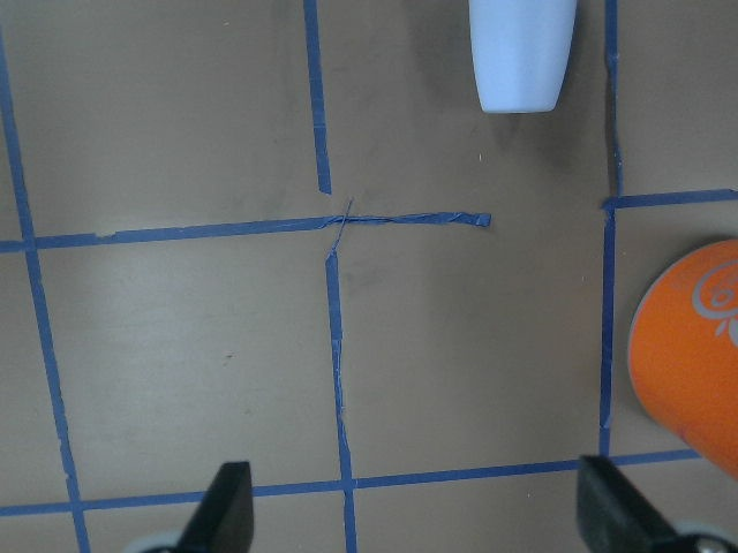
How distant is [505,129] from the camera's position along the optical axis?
1.430ft

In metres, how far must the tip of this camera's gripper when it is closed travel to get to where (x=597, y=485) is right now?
0.053

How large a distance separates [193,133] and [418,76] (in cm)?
18.4

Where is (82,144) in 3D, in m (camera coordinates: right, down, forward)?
(-0.228, -0.106, 0.423)

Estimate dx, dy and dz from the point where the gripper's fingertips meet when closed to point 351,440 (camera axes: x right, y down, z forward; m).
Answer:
(-0.030, 0.087, 0.319)

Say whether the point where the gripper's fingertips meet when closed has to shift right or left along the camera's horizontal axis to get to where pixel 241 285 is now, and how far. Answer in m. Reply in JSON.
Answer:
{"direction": "left", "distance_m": 0.120}

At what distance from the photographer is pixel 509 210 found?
1.469 ft

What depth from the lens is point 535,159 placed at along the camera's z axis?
44.1 centimetres

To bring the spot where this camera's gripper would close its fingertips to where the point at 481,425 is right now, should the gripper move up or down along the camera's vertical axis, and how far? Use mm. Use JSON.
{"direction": "down", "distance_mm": 75}

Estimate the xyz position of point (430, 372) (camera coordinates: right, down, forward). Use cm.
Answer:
(5.3, 8.3, 47.0)

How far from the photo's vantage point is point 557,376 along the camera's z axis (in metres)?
0.476

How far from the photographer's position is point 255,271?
448 millimetres

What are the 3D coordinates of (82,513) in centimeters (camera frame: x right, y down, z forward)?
(-26.0, 21.2, 48.0)

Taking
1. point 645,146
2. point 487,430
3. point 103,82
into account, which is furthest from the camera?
point 487,430

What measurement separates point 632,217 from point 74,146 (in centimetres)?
46.1

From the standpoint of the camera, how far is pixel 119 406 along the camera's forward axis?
18.26 inches

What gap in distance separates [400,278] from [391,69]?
168 millimetres

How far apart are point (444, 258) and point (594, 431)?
8.43 inches

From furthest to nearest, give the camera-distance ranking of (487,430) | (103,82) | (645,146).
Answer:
(487,430) → (645,146) → (103,82)

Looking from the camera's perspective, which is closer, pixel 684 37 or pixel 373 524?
pixel 684 37

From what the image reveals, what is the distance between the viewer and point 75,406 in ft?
1.516

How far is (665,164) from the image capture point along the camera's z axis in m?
0.446

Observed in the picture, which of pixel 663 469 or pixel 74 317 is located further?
pixel 663 469

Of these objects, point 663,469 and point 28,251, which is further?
point 663,469

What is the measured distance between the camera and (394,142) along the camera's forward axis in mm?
434

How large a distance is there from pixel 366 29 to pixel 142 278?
27.0cm

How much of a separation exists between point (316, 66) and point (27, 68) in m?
0.223
